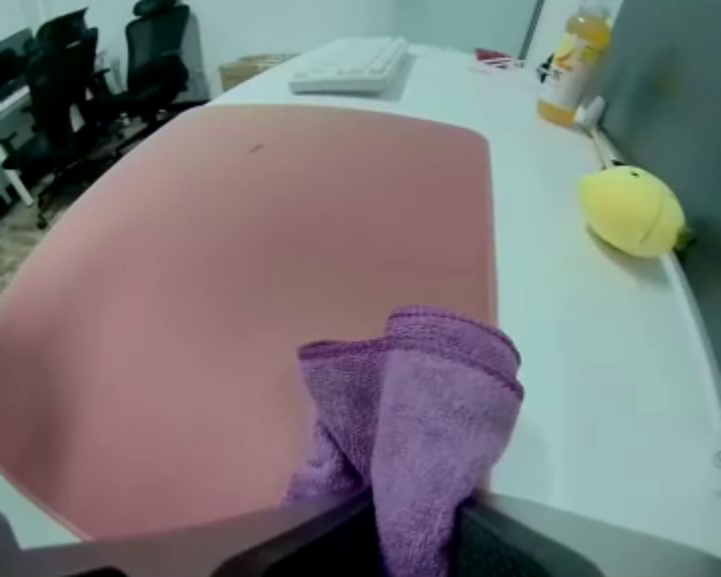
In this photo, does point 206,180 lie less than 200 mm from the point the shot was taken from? no
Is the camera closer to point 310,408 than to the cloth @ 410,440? no
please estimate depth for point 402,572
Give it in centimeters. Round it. approx. 7 cm
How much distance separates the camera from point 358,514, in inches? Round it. approx. 3 in
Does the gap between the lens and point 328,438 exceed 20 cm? no
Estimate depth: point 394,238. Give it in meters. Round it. approx. 0.21 m
